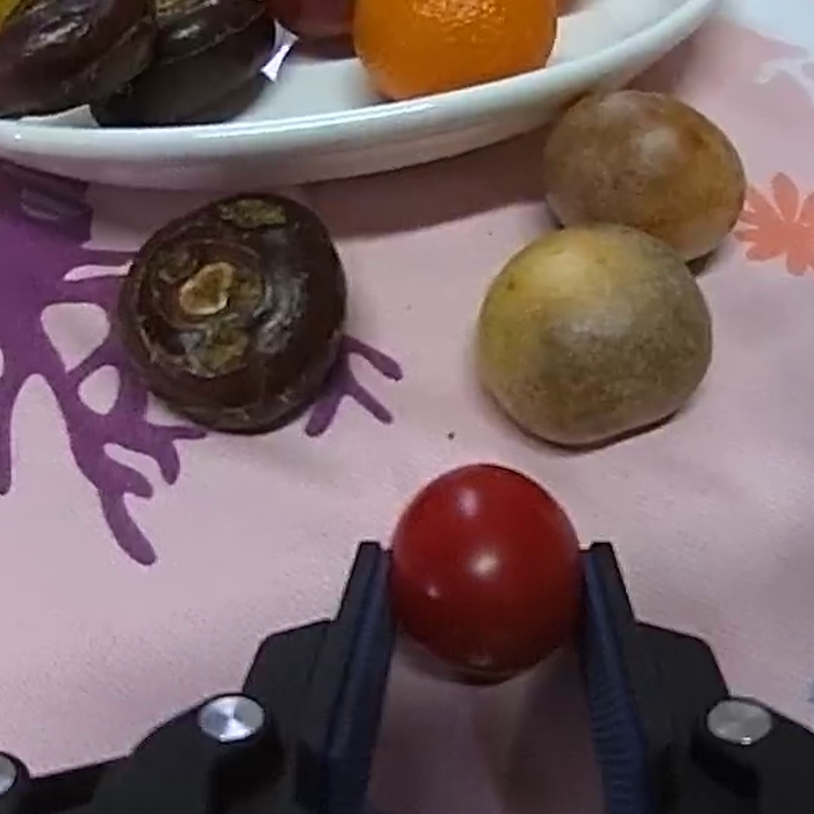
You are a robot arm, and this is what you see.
Looking from the camera, where would a wedge on the dark brown fruit @ (230, 310) stop it from drifting sideways into the red cherry tomato @ (484, 554), right or left? Format: JSON
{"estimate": "right"}
A bar sliding in from the right side of the image would reach which one last, the red cherry tomato @ (484, 554) or the dark brown fruit @ (230, 310)? Format: JSON
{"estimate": "the dark brown fruit"}
